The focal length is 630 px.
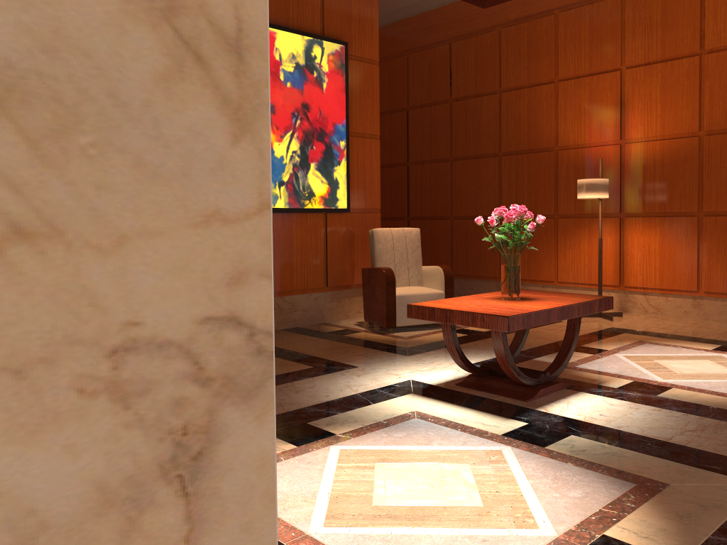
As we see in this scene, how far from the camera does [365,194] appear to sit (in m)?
6.74

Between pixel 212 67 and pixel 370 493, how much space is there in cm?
236

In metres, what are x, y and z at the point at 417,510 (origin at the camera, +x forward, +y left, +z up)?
(2.25, -0.19, -0.94)

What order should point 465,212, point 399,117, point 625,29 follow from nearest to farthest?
point 625,29
point 465,212
point 399,117

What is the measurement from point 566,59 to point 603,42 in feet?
1.50

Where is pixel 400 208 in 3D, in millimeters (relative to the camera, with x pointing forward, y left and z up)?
(9357, -554, 571)

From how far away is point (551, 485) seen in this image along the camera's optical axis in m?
2.45

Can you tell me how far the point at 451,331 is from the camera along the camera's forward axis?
3.73 metres

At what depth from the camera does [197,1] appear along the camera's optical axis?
0.26 metres

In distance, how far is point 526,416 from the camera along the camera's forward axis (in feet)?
10.8

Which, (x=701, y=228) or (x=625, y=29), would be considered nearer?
(x=701, y=228)

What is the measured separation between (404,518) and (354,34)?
5420 mm

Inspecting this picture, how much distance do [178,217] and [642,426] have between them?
3349 millimetres

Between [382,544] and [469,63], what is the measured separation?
7.30 meters

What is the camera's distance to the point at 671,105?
6469 millimetres

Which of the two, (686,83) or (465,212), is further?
(465,212)

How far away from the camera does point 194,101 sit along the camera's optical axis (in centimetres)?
26

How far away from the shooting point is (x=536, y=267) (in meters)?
7.70

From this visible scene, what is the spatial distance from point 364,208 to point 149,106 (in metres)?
6.49

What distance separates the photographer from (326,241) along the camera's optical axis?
253 inches

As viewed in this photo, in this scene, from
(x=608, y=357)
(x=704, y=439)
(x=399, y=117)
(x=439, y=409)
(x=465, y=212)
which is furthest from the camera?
(x=399, y=117)

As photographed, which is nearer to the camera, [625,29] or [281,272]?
[281,272]

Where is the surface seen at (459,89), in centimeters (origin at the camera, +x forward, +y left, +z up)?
(847, -130, 212)
